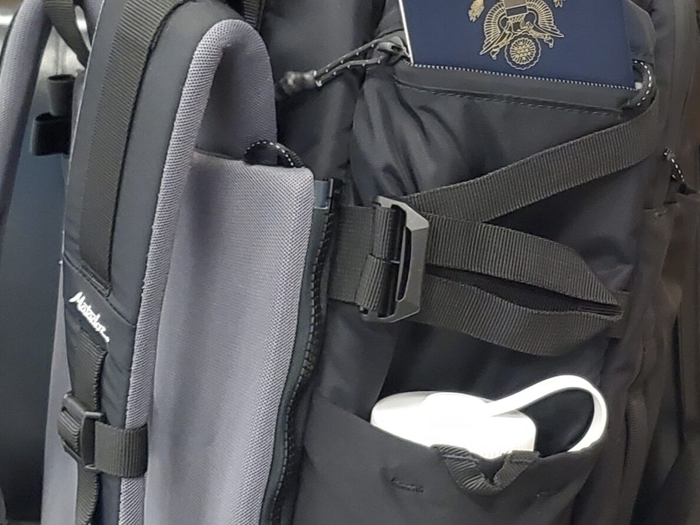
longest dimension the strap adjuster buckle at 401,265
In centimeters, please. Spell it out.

Four centimetres

